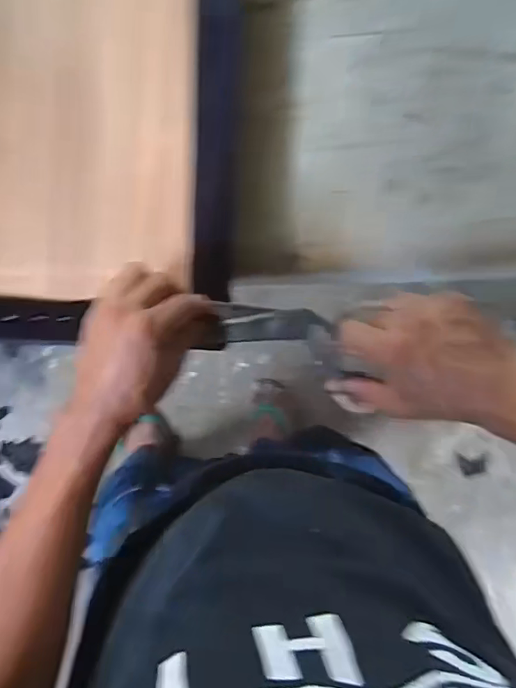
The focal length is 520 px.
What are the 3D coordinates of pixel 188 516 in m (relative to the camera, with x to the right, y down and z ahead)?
(-0.058, 0.131, 0.393)

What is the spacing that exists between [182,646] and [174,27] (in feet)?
1.60

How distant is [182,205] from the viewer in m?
0.45

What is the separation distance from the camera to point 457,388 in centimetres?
41.1

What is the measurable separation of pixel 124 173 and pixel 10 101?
13.2 cm

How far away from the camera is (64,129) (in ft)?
1.48

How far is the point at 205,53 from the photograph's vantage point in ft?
1.51

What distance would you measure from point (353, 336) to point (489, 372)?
0.315ft

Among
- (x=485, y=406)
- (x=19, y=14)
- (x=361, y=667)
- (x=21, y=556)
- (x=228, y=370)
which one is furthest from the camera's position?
(x=228, y=370)

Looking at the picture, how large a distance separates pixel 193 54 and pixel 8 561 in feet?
1.46

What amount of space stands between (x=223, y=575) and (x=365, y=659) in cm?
9.3

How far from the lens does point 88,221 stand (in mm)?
452

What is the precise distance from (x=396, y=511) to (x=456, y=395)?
0.10m

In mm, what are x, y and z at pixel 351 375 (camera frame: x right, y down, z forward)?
(70, 25, 454)

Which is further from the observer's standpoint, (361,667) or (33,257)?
(33,257)

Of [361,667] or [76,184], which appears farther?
[76,184]

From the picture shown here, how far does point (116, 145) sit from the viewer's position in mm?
450

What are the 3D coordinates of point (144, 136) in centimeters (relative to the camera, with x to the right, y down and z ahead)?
(-10.7, -18.9, 45.3)

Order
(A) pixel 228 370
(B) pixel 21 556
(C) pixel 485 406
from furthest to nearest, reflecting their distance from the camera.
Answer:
(A) pixel 228 370 > (C) pixel 485 406 > (B) pixel 21 556

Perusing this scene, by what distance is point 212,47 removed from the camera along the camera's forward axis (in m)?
0.46

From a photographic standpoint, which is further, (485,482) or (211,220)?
(485,482)

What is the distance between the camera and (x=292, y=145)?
1.658 ft

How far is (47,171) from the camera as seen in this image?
449 millimetres
